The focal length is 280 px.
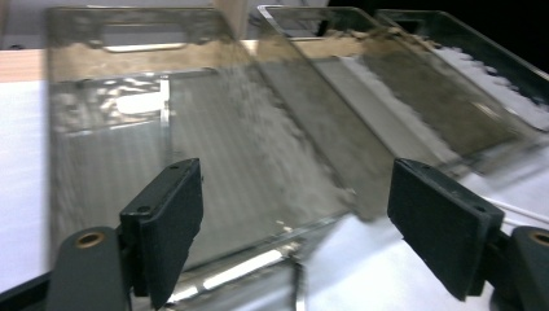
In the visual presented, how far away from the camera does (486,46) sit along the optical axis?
16.66 inches

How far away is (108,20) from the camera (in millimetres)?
268

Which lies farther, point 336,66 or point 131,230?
point 336,66

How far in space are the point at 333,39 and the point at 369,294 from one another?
34.5cm

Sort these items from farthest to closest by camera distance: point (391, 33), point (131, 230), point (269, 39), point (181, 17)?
point (391, 33) → point (269, 39) → point (181, 17) → point (131, 230)

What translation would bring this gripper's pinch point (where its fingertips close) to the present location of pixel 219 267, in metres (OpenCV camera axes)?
(-0.036, 0.046, 0.022)

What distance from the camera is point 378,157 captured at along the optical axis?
0.214 m

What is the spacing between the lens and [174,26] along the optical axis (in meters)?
0.297

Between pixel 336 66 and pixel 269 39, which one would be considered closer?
pixel 269 39

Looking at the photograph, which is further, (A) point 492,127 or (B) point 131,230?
(A) point 492,127

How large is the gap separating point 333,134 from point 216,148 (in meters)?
0.111

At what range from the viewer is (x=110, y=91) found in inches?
11.47

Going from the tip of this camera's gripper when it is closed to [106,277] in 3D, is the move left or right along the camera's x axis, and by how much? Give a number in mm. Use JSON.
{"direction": "left", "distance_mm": 40}

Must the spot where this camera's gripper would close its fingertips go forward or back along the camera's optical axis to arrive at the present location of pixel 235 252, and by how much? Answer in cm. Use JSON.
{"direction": "forward", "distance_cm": 2.0}

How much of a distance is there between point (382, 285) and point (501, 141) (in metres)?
0.164

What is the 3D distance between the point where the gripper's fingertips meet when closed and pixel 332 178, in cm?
7.6

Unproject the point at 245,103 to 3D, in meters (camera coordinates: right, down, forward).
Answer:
(-0.029, -0.053, 0.285)

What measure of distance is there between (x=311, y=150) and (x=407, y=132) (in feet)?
0.683

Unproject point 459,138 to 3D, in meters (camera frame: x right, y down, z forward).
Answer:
(0.201, -0.019, 0.303)

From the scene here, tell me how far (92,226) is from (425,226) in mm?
211

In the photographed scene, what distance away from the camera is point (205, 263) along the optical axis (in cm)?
12.6

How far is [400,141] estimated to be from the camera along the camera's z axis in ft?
1.104

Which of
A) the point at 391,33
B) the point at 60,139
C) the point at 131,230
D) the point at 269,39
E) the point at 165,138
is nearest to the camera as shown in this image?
the point at 131,230

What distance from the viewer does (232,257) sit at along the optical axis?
13.2cm

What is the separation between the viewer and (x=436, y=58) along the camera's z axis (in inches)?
13.63

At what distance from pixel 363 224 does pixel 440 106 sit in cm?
17.2

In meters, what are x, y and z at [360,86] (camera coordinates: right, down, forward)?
(0.123, -0.099, 0.400)
